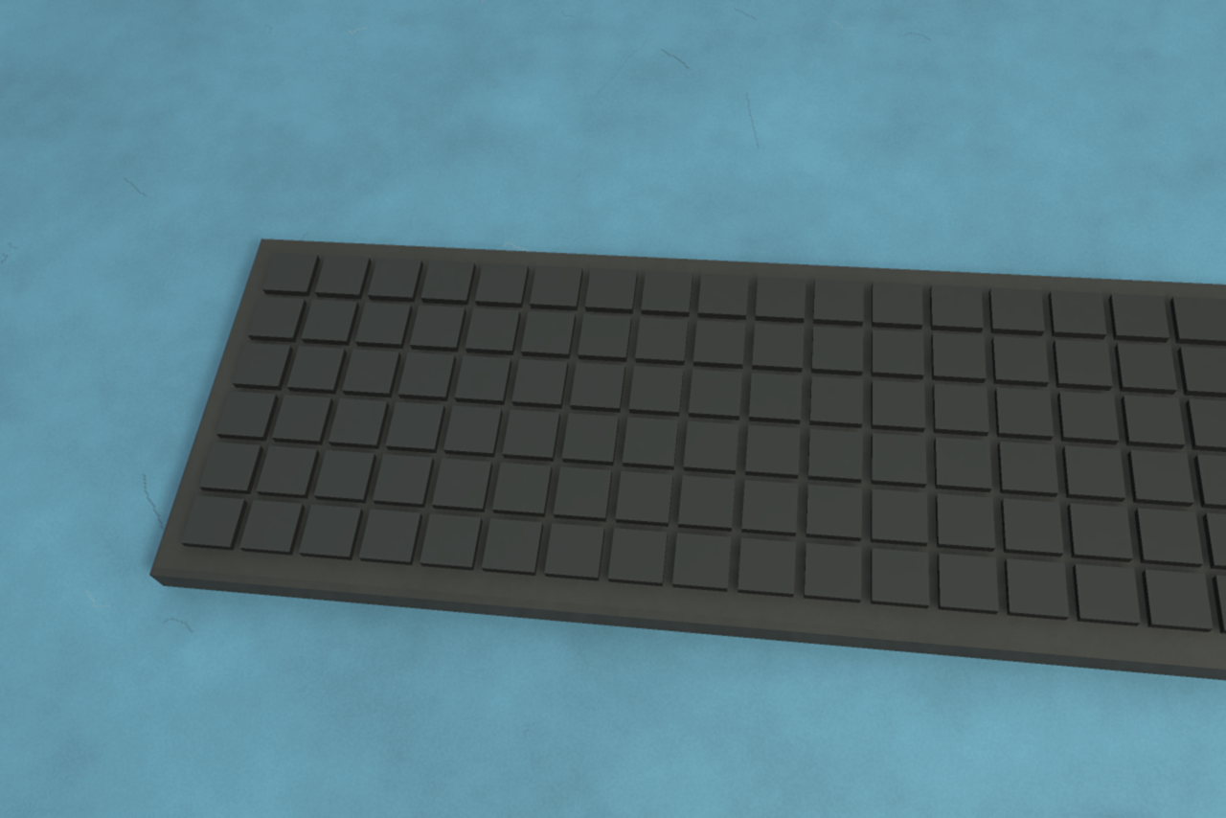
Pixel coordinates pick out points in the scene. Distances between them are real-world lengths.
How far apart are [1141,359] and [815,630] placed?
13.6 centimetres

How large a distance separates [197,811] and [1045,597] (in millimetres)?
249

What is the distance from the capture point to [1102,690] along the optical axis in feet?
1.024

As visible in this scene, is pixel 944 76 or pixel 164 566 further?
pixel 944 76

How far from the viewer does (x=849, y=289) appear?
0.364m

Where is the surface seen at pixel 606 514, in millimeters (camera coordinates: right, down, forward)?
(-2, 32, 334)

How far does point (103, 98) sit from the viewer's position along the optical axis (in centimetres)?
45.9

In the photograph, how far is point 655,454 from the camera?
0.340m

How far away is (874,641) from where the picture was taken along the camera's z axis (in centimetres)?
31.4

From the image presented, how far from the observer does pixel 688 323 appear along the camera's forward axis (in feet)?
1.197

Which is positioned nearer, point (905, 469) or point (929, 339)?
point (905, 469)

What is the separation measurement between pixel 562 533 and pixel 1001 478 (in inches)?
5.21

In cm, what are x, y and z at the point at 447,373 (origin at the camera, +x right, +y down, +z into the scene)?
(-5.4, -1.2, 36.0)

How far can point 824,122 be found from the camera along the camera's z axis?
423 millimetres

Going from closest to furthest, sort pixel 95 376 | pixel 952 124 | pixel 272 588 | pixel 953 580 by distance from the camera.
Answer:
pixel 953 580
pixel 272 588
pixel 95 376
pixel 952 124

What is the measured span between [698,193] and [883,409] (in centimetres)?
11.8

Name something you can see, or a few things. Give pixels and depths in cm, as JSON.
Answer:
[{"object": "keyboard", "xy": [723, 451], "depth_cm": 33.9}]

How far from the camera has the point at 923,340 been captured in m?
0.356
